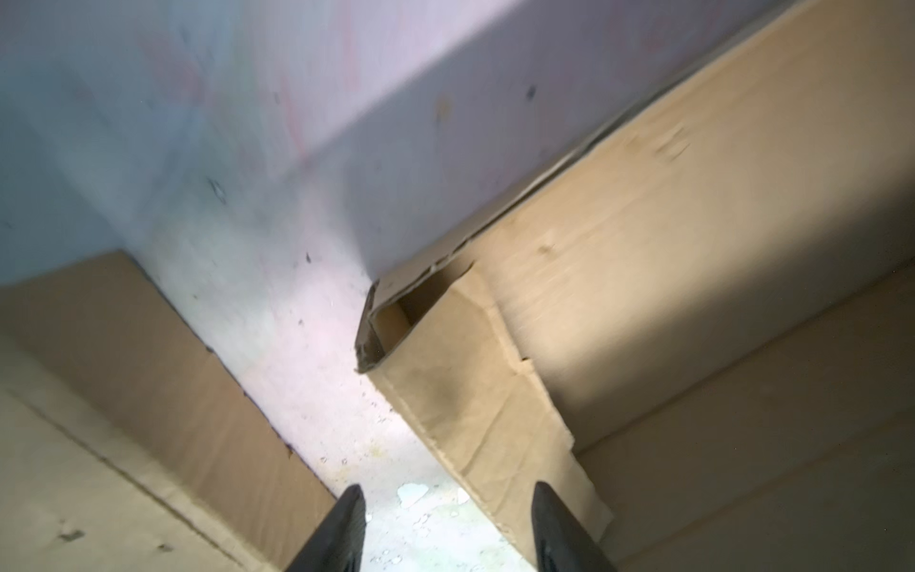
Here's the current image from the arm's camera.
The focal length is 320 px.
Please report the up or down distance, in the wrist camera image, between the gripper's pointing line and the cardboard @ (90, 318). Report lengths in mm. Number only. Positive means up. +42
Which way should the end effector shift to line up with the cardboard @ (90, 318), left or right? left
